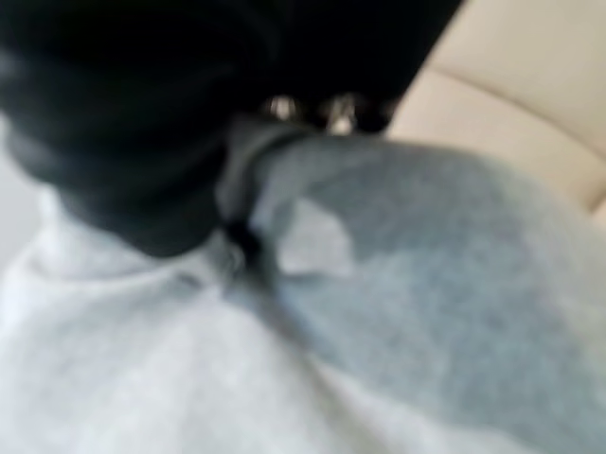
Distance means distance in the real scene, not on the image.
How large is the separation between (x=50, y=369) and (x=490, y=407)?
4.64 inches

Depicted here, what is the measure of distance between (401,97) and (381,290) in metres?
0.058

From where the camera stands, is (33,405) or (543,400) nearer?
(543,400)

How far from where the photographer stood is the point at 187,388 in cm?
8.1

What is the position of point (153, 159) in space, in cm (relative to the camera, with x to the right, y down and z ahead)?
(-2.7, -1.7, 6.0)

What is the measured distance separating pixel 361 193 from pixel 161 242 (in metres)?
0.054

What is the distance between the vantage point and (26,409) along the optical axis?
3.42 inches

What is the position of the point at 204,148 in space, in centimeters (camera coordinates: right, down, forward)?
(-1.8, -2.0, 6.5)

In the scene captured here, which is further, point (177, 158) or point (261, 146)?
point (261, 146)

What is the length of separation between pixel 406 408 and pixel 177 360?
0.061m

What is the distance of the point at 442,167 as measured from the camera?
0.080 meters

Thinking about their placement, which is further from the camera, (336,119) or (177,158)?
(336,119)

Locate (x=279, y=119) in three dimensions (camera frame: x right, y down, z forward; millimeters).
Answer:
(-3, -36, 89)

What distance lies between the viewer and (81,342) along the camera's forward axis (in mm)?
89

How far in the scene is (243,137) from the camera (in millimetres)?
85

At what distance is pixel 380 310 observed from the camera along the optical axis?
7.6cm

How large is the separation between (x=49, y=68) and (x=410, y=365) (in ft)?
0.298

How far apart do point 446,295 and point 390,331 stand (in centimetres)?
1.6

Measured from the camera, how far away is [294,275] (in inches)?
3.29

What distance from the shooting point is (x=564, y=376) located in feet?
0.213

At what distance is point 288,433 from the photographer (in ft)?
0.247
